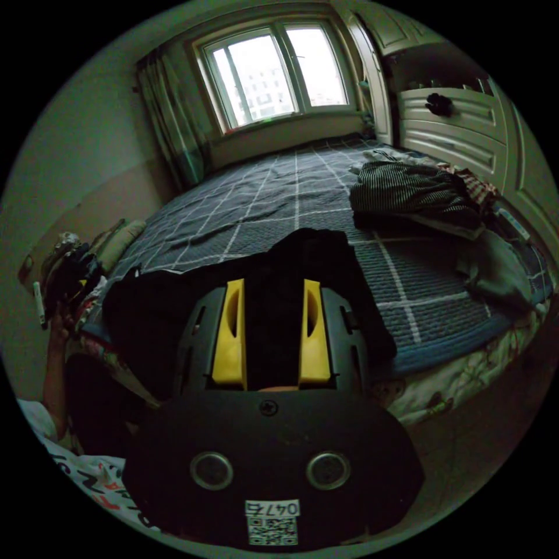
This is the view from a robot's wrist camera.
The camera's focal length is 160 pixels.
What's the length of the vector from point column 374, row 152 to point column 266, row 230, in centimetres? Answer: ~67.6 centimetres.
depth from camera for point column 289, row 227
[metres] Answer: ~0.476 metres.
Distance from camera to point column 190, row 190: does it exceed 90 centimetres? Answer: Yes.
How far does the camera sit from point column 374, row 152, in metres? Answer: ~0.550 metres.
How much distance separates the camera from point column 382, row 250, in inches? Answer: ~12.9 inches.
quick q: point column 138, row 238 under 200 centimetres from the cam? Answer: Yes.
